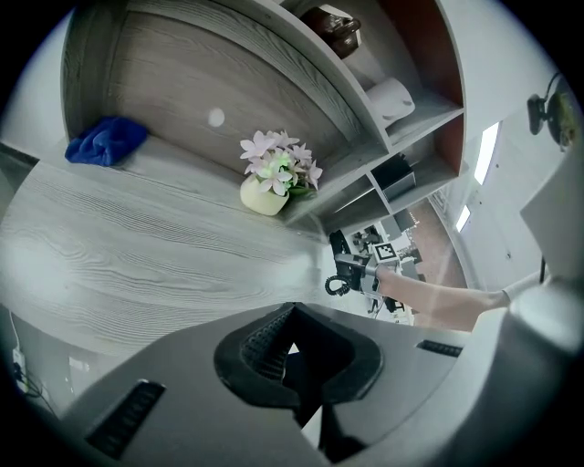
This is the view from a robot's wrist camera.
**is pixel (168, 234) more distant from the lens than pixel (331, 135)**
nope

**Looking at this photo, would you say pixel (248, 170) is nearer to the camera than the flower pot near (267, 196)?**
yep

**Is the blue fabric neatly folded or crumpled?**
It is crumpled in a loose heap.

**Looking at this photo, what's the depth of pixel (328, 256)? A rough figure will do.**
Its depth is about 54cm.

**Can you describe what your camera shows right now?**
I see a pale wood-grain desk with shelving, a pot of light pink and white flowers, and a crumpled blue cloth. A dark pot and a white object sit on the shelves, and another robotic arm or gripper is visible off to the right. My own black gripper jaws are at the bottom of the view.

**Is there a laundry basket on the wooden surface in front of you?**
No, there is no laundry basket on it.

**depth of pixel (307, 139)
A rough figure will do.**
Close to 32cm.

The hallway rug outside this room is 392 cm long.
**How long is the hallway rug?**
The hallway rug is 392 cm long.

